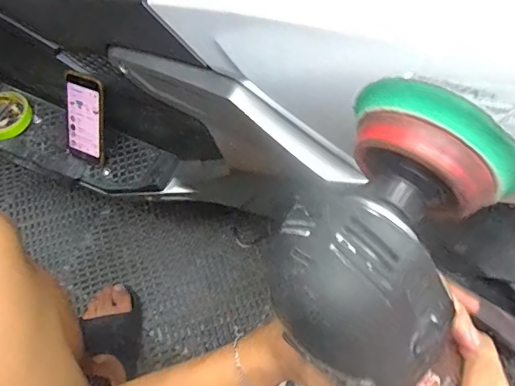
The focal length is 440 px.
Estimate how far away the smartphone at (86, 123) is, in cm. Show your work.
Edges: (84, 75), (84, 159)
Physical span parallel to the image plane ≈ 12.3 cm
Span in the image = 159 - 75 = 84 px
Depth = focal length * physical span / span in the image = 440 * 12.3 / 84 = 64.4 cm
